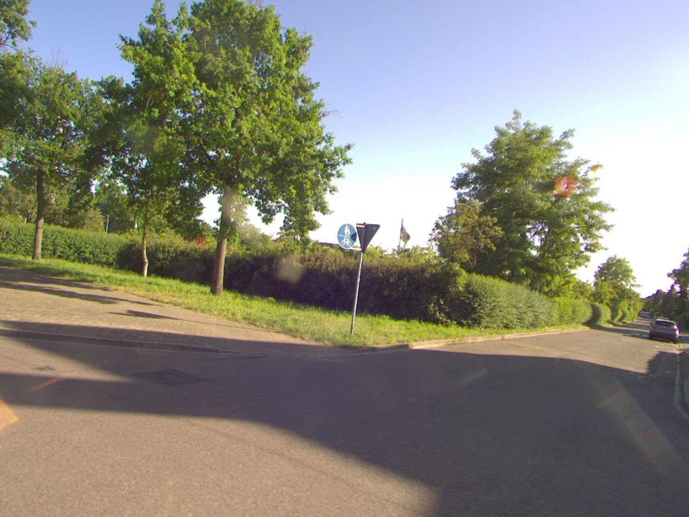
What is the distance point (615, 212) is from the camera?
24819 millimetres

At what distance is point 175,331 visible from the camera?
9.33 m

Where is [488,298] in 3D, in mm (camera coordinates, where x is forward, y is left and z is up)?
(17827, -5649, -1510)

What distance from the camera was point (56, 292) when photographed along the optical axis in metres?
12.6

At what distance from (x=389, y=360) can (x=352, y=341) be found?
146 centimetres

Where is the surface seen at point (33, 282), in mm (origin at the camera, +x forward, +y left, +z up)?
(13906, 9511, -721)

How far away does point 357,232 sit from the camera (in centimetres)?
1162

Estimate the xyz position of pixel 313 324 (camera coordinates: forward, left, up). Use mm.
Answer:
(12685, 877, -1776)

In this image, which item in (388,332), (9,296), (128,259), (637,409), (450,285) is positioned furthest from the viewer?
(128,259)

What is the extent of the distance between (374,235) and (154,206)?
13101mm

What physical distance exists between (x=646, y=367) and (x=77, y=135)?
26.2 metres

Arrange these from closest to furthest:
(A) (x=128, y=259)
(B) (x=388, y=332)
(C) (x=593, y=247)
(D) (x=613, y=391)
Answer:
(D) (x=613, y=391) → (B) (x=388, y=332) → (C) (x=593, y=247) → (A) (x=128, y=259)

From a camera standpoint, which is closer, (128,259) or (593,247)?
(593,247)

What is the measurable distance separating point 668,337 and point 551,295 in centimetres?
1247

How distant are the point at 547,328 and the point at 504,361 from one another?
16847mm

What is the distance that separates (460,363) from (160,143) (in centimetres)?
1039

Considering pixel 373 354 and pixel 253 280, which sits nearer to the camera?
pixel 373 354

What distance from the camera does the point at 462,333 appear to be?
16238mm

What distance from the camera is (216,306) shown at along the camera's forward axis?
44.1 feet

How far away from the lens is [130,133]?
1213 cm

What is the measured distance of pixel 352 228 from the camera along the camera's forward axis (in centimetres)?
1115

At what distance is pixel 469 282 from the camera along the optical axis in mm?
18599

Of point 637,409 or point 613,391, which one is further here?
point 613,391
